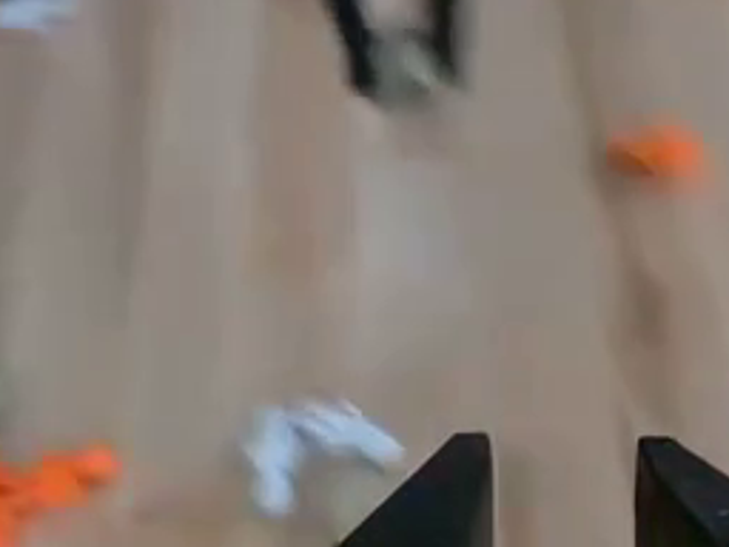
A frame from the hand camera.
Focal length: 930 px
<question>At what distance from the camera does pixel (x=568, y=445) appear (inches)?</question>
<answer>11.9 in</answer>
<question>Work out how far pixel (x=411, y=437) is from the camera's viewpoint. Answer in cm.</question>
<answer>31.2 cm</answer>
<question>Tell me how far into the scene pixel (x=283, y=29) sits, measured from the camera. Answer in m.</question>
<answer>0.428 m</answer>
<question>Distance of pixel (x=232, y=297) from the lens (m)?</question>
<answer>0.354 m</answer>
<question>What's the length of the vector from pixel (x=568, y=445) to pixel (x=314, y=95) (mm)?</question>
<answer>190 mm</answer>
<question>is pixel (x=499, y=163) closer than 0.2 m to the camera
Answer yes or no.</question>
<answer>no</answer>
